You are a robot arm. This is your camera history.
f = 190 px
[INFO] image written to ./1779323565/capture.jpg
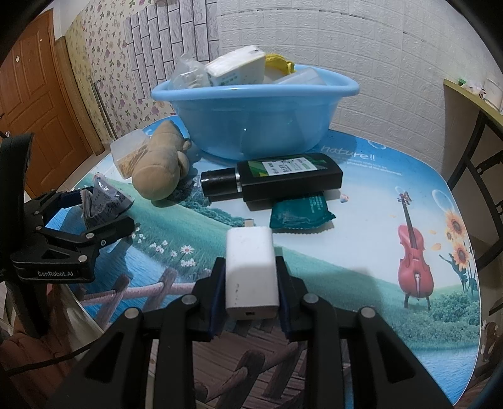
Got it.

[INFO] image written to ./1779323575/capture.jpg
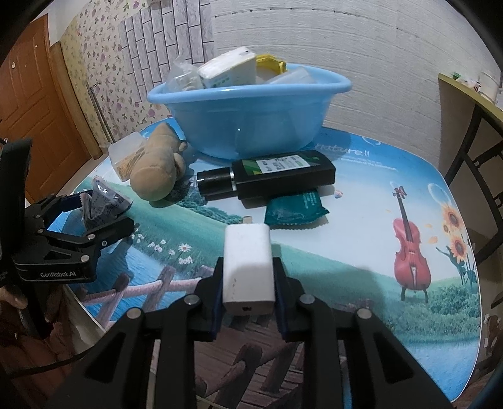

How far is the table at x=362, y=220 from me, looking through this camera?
15.4 cm.
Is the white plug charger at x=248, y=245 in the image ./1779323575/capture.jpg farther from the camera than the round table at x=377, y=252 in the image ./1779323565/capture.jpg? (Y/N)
N.
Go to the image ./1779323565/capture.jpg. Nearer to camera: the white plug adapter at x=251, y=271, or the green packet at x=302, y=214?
The white plug adapter.
